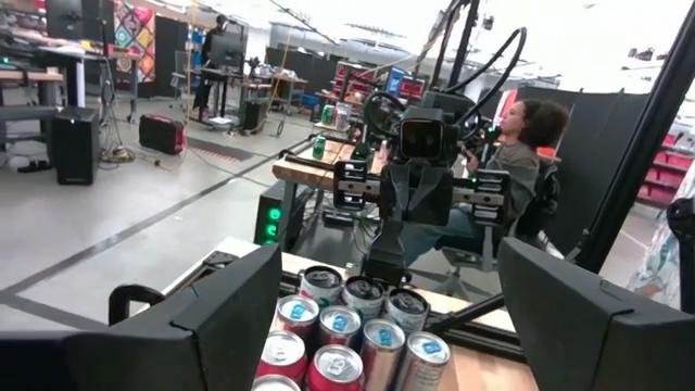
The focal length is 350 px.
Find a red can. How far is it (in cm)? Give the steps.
Position in the image: (298, 308)
Opposite edges: (291, 331), (303, 297)
Apparent size = √((303 − 291)² + (331 − 297)²) = 36 px
True size ≈ 4.8 cm
Depth = focal length × true size ÷ apparent size = 350 × 4.8 ÷ 36 = 46.7 cm
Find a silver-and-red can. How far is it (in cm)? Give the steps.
Position in the image: (339, 319)
Opposite edges: (319, 325), (359, 325)
Apparent size = 359 − 319 = 40 px
True size ≈ 5.0 cm
Depth = focal length × true size ÷ apparent size = 350 × 5.0 ÷ 40 = 43.8 cm
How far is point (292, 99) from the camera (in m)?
5.545
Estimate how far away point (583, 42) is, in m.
3.942
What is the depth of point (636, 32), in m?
3.681
